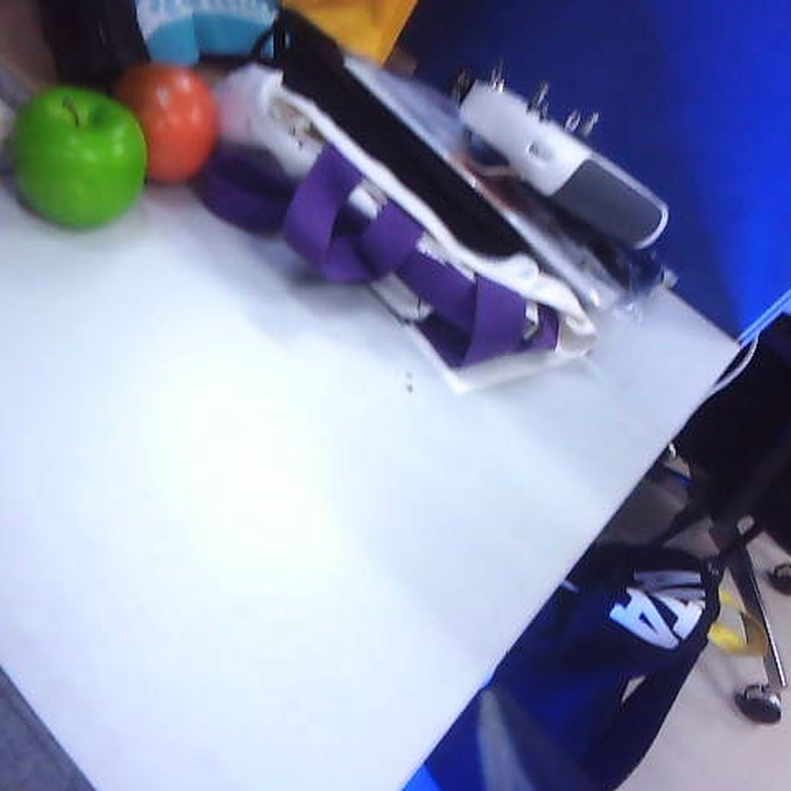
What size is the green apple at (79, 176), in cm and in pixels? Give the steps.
Physical span ≈ 8.1 cm
Opposite edges: (79, 89), (79, 226)
Span in the image = 226 − 89 = 137 px
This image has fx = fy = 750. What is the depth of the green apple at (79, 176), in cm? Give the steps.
Distance from the camera = focal length × physical span ÷ span in the image = 750 × 8.1 ÷ 137 = 44.3 cm
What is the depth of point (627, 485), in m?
0.509
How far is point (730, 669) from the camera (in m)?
1.433
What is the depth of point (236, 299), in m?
0.491
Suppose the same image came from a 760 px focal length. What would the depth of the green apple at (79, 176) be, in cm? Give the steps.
Distance from the camera = focal length × physical span ÷ span in the image = 760 × 8.1 ÷ 137 = 44.9 cm
